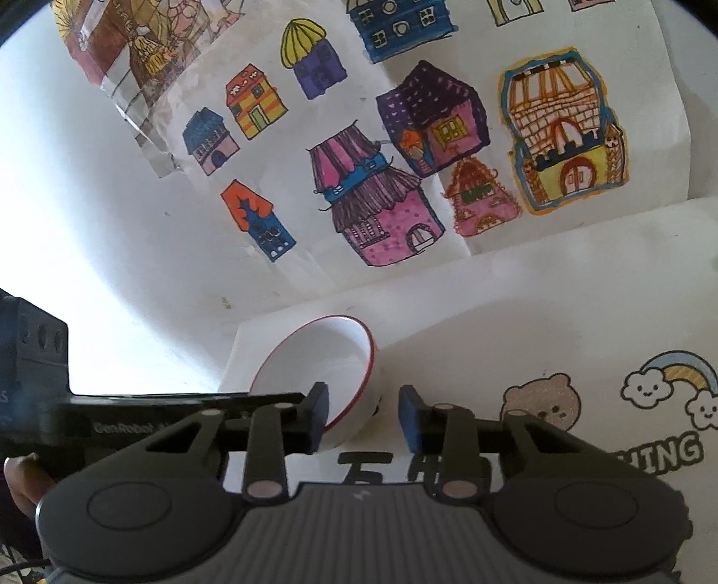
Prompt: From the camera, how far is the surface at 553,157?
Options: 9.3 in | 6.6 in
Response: 6.6 in

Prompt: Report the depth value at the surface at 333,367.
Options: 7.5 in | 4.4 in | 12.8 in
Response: 7.5 in

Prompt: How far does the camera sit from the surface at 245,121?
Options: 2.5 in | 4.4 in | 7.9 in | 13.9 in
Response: 7.9 in

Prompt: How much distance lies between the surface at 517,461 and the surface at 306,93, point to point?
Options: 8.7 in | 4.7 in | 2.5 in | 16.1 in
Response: 8.7 in

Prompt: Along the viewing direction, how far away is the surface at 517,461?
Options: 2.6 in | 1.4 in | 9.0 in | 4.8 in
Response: 2.6 in

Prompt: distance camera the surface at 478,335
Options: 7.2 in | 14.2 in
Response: 7.2 in

